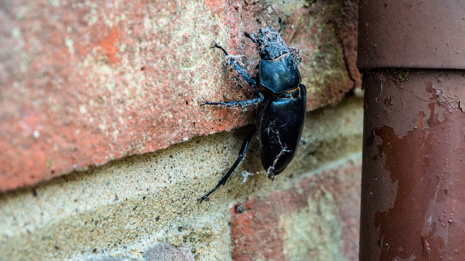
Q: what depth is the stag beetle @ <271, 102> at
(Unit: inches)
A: 3.6 inches
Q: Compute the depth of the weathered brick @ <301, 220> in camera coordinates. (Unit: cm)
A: 9.7 centimetres
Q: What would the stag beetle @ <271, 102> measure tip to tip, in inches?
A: 1.5 inches
